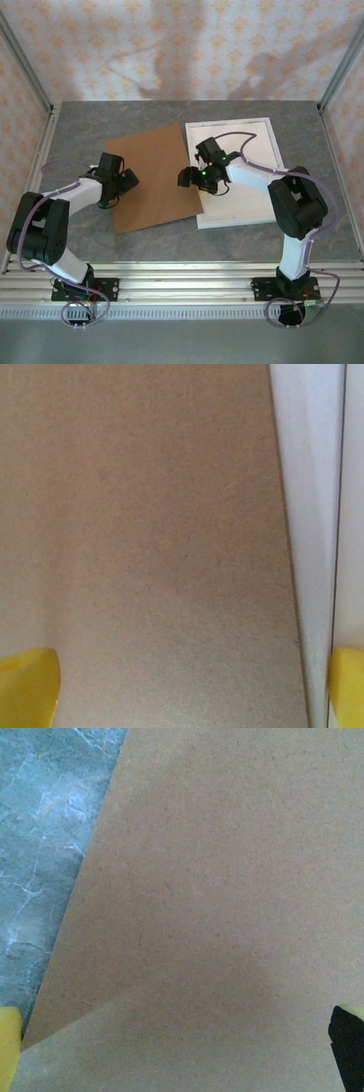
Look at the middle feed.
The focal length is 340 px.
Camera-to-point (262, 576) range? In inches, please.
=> 3.9
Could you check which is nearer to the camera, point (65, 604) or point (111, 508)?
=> point (111, 508)
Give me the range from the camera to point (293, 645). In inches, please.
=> 3.9
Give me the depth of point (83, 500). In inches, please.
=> 5.2
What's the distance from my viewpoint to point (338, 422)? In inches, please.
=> 3.2
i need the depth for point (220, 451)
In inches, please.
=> 3.8
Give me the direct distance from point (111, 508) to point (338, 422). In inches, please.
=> 3.1
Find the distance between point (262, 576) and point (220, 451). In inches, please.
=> 1.5
